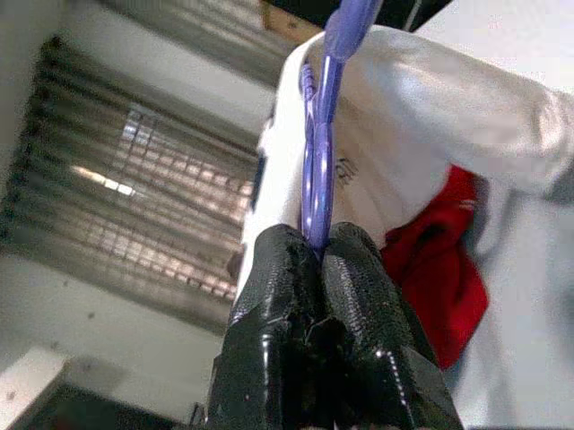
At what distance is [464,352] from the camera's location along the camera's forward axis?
0.816ft

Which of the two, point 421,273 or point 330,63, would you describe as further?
point 421,273

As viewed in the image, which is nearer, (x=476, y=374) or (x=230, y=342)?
(x=230, y=342)

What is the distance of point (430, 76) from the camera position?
0.169 metres

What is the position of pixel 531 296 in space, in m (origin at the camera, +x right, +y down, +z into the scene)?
(0.143, 0.049, 0.214)

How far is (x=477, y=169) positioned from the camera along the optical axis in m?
0.201

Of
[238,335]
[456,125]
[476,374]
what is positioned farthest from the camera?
[476,374]

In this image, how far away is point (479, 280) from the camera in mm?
259

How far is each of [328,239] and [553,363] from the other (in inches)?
6.96

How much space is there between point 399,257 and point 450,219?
0.165 ft

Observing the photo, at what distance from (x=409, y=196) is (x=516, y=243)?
0.087 meters

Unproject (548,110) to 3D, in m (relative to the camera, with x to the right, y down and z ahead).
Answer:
(0.130, -0.051, 0.181)

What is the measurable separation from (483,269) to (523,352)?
7.0 centimetres

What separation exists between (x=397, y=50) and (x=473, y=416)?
0.697 ft

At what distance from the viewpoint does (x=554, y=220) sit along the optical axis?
21.9 centimetres

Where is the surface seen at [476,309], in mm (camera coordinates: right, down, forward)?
(130, 66, 250)

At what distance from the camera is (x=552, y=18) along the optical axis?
30.2cm

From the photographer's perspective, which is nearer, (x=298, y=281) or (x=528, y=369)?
(x=298, y=281)

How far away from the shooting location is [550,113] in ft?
0.594

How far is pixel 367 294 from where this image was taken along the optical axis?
0.064 m

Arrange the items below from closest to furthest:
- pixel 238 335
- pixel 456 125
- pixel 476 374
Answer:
pixel 238 335, pixel 456 125, pixel 476 374

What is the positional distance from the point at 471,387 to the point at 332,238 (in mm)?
208

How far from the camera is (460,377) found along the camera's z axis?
0.791 feet
